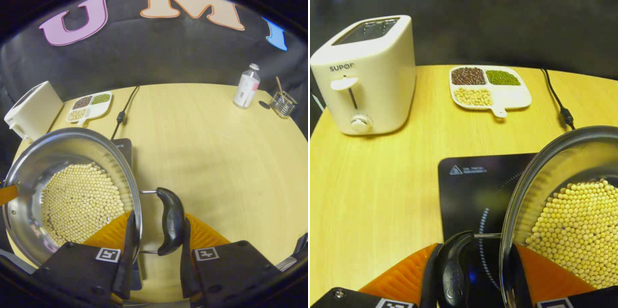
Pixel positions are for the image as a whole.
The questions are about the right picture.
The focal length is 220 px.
Which has more distance from the camera: pixel <390, 91> or pixel <609, 43>?
pixel <609, 43>
Which has more distance from the camera: the black induction cooktop seen at <468, 184> or pixel <412, 107>?
pixel <412, 107>
Which has more distance from the camera: the white toaster seen at <367, 75> or pixel <320, 148>?
pixel <320, 148>
Which has more distance from the camera: pixel <583, 241> or pixel <378, 0>?
pixel <378, 0>
What's the range from the camera to pixel <387, 139>? Report lengths in cm.
31.4
Give the 3D distance separating the white toaster seen at <367, 75> and the black induction cooktop seen at <468, 184>. Report lengths in cm.
18.5
